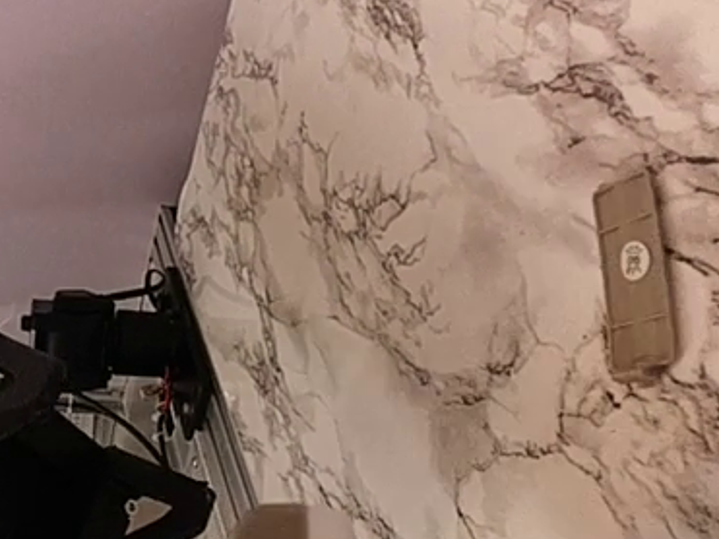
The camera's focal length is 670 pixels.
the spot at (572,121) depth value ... 219 millimetres
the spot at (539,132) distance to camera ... 233 millimetres
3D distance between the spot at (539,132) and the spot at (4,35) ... 583 millimetres
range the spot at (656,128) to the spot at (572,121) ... 37 millimetres
